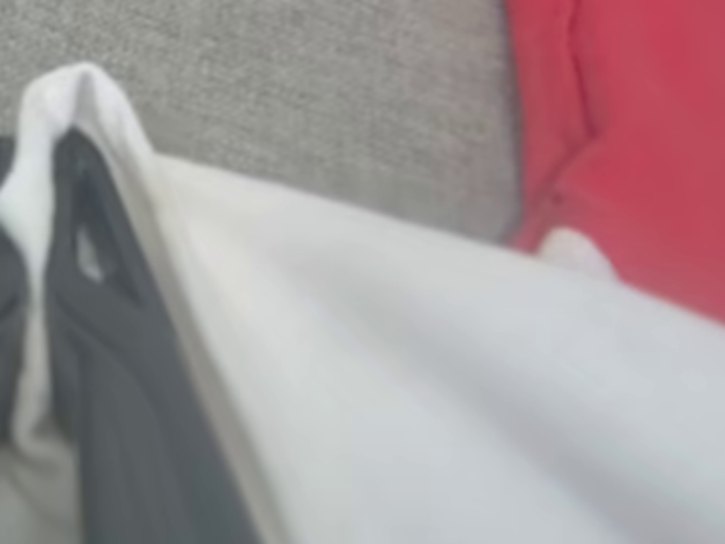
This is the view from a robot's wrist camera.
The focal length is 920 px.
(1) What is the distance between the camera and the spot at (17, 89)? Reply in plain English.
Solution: The spot at (17, 89) is at a depth of 9.9cm.
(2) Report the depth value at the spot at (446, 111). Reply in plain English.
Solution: Measured from the camera, the spot at (446, 111) is 13.3cm away.
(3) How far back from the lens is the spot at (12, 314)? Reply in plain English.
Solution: The camera sees the spot at (12, 314) at a depth of 7.5cm.
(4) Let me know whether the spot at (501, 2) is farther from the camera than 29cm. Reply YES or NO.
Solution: NO
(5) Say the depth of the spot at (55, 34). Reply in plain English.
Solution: The distance from the camera to the spot at (55, 34) is 10.5cm.
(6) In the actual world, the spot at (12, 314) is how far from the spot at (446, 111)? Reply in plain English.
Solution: The Euclidean distance from the spot at (12, 314) to the spot at (446, 111) measures 7.6cm.
